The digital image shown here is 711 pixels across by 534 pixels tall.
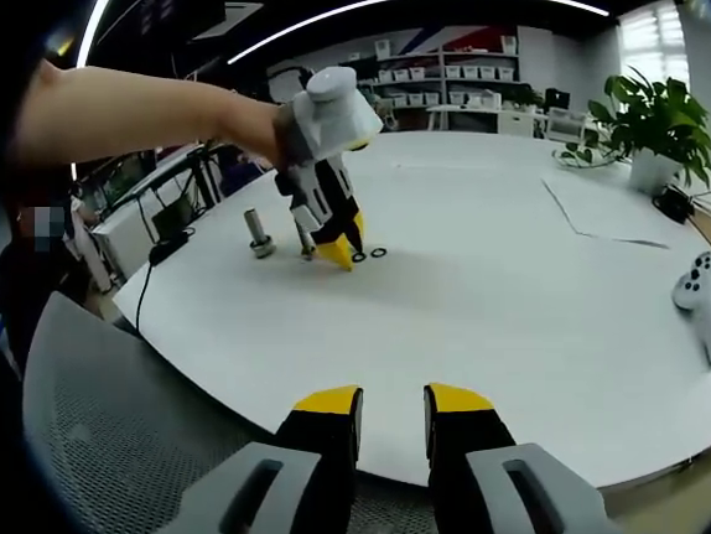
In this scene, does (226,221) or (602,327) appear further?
(226,221)

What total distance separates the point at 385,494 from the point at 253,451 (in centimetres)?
11.5

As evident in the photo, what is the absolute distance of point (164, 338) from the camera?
26.4 cm

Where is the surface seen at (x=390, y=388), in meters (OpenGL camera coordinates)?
(0.024, -0.089, -0.175)

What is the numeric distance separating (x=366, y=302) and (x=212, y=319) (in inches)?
7.39

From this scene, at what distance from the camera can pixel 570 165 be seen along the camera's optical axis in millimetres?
488

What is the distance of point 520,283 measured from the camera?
228 mm

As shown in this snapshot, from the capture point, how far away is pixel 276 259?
0.36m

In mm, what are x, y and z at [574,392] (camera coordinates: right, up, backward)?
(159, -93, -125)

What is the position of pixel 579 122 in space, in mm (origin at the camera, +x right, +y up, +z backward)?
(2417, 1661, -1750)

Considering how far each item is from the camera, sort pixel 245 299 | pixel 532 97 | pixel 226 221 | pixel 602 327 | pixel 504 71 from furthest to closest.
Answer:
pixel 504 71
pixel 532 97
pixel 226 221
pixel 245 299
pixel 602 327

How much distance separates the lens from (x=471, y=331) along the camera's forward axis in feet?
0.65

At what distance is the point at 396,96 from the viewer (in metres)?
4.51

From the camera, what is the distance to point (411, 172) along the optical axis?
0.55m

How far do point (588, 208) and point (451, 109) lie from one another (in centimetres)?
291.6

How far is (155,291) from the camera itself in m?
0.37

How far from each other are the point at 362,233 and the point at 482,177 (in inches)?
13.10

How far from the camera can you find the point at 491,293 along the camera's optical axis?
0.748 feet

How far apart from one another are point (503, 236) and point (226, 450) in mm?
380

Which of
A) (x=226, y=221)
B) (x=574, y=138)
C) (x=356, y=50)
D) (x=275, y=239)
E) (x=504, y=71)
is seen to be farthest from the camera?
(x=356, y=50)

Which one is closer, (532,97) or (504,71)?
(532,97)

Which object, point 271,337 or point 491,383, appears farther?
point 271,337

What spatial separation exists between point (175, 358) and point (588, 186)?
797 millimetres
